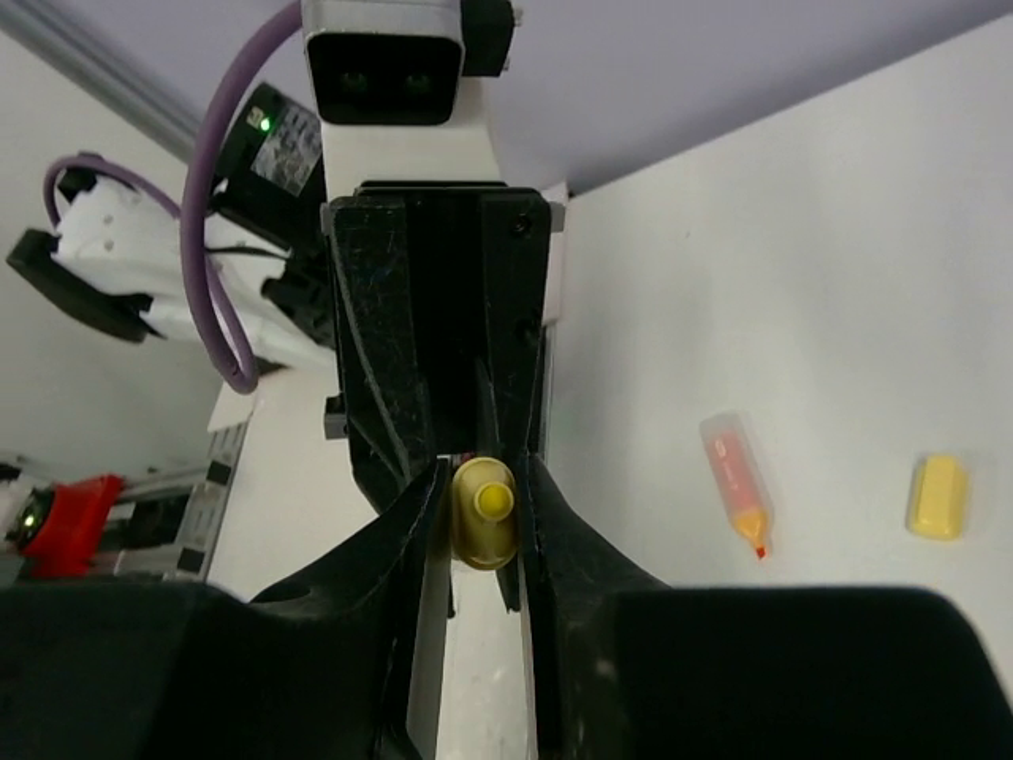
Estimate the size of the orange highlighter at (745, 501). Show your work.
True span ≈ 10.4 cm
Endpoints: (716, 416), (765, 557)
Apparent span = √((765 - 716)² + (557 - 416)²) = 149 px
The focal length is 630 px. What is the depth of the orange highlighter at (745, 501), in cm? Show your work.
Depth = focal length × true span / apparent span = 630 × 10.4 / 149 = 44.0 cm
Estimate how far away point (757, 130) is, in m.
0.550
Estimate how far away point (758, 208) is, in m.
0.512
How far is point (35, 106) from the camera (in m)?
0.632
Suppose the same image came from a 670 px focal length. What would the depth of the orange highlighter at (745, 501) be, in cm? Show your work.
Depth = focal length × true span / apparent span = 670 × 10.4 / 149 = 46.8 cm
